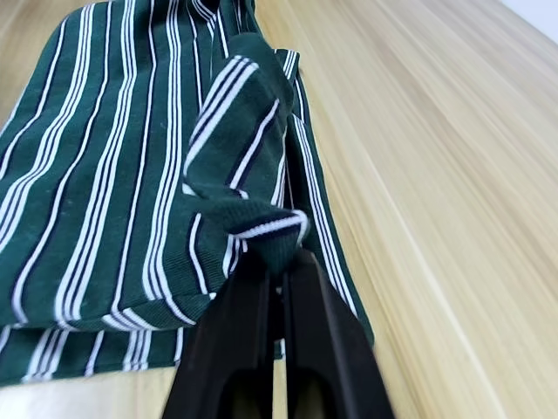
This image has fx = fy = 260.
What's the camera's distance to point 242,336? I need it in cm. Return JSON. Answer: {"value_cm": 6.0}
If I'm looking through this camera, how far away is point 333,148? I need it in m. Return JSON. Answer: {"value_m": 0.236}
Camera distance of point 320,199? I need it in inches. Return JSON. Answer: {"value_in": 7.8}
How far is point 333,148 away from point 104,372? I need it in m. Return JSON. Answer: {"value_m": 0.221}
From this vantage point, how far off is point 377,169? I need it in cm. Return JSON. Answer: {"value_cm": 23.3}
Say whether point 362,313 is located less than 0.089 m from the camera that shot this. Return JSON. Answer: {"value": false}
